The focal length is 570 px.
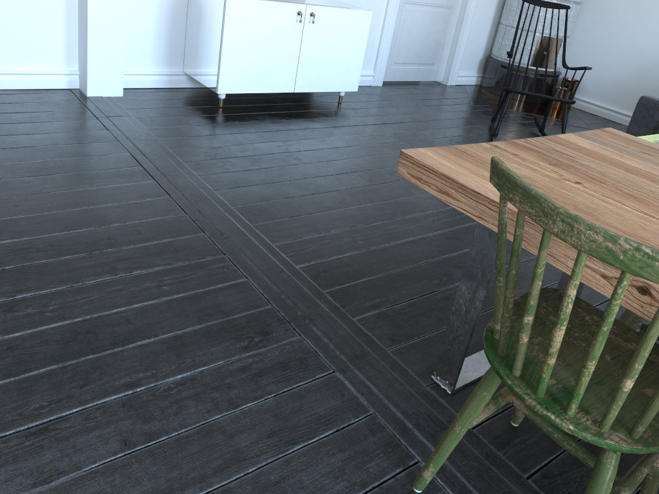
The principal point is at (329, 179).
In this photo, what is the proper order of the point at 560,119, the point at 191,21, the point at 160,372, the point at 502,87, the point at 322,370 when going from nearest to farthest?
the point at 160,372 → the point at 322,370 → the point at 191,21 → the point at 560,119 → the point at 502,87

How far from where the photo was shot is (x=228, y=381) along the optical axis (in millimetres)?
1544

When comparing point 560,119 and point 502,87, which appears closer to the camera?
point 560,119

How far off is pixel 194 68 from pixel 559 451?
3234 millimetres

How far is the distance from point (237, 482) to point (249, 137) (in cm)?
233

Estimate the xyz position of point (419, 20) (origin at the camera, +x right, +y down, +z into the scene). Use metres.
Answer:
(0.86, -1.51, 5.37)

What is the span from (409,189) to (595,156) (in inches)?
58.8

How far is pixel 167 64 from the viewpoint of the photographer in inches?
157

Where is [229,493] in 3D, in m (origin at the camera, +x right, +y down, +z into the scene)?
(-0.22, 0.69, 1.24)

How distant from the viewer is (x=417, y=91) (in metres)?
5.37

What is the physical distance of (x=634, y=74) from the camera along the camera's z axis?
17.8ft

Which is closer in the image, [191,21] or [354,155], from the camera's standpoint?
[354,155]

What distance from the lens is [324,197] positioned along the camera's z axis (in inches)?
109

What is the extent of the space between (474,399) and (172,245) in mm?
1304

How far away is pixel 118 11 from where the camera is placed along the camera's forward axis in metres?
3.46

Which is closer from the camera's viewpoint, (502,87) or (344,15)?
(344,15)

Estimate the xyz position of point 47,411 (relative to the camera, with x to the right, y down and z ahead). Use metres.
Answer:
(-0.67, 0.55, 1.35)

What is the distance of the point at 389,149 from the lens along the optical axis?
362 cm

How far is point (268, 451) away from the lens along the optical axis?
136 centimetres

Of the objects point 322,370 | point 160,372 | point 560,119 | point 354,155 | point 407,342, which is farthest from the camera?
point 560,119

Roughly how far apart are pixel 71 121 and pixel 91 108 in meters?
0.28

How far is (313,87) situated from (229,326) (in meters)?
2.65

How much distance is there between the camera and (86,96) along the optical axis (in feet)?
11.7
